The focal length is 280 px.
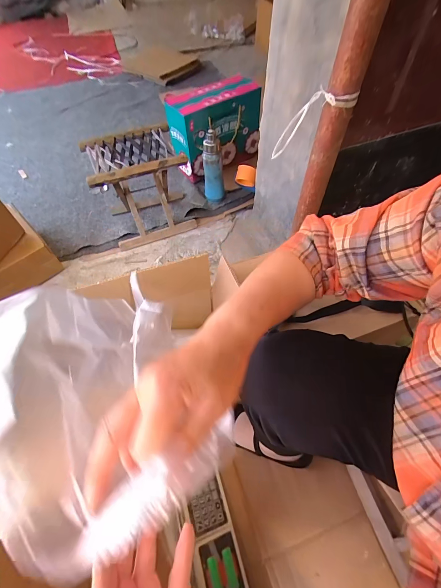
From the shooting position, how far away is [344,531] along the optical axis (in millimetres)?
554

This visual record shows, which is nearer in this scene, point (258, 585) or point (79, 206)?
point (258, 585)

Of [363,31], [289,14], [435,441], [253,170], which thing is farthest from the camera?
[253,170]

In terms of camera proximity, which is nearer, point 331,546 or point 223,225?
point 331,546

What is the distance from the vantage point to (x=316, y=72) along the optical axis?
19.52 inches

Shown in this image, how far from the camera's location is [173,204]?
1.083 meters

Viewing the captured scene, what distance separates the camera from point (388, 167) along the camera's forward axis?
64.2 cm

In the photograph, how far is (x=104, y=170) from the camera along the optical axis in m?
0.799

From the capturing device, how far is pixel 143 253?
988 millimetres

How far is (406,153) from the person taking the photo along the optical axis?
2.088 ft

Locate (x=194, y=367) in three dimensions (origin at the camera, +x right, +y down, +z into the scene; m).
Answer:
(-0.018, 0.053, 0.204)

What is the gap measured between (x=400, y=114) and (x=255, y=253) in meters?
0.506

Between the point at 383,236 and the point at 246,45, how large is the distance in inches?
103.28

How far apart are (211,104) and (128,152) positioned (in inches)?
14.52

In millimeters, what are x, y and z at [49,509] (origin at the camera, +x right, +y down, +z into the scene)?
(-100, 126, 167)

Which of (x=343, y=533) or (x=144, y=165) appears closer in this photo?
(x=343, y=533)

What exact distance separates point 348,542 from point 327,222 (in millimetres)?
614

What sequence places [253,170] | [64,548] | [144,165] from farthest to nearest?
[253,170] > [144,165] > [64,548]

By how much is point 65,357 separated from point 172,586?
0.216 metres

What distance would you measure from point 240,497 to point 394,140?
79.6 cm

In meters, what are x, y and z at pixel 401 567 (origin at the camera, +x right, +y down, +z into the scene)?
(0.317, 0.479, 0.498)

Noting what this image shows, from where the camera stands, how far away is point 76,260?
3.135ft

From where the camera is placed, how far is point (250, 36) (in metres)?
2.073
